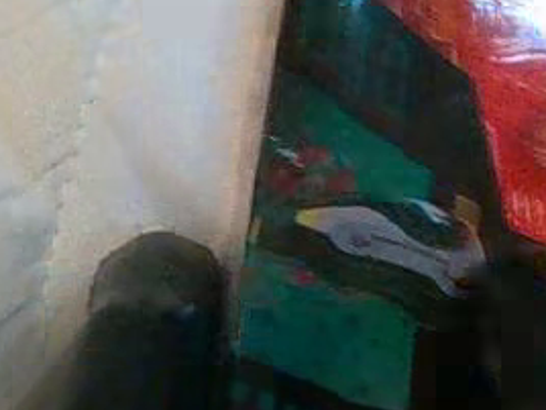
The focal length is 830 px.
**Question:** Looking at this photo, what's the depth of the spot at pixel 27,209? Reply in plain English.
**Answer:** The range from the camera to the spot at pixel 27,209 is 0.100 metres.

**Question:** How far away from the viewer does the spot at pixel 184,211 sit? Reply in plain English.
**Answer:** The spot at pixel 184,211 has a depth from the camera of 0.096 metres.

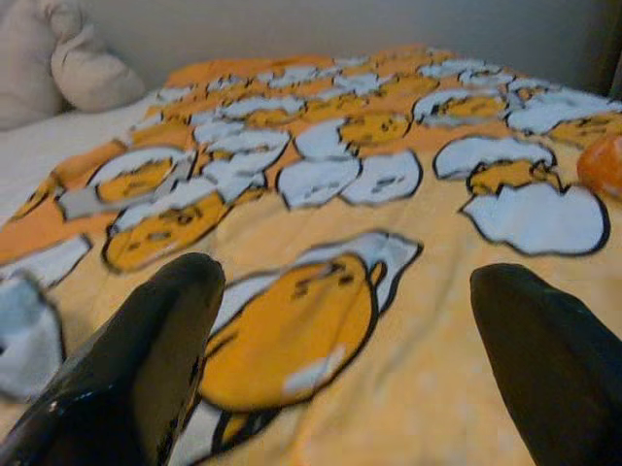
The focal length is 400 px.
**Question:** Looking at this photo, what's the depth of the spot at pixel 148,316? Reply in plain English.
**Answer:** The range from the camera to the spot at pixel 148,316 is 0.068 metres.

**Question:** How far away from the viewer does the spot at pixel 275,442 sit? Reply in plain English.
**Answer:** The spot at pixel 275,442 has a depth from the camera of 0.214 metres.

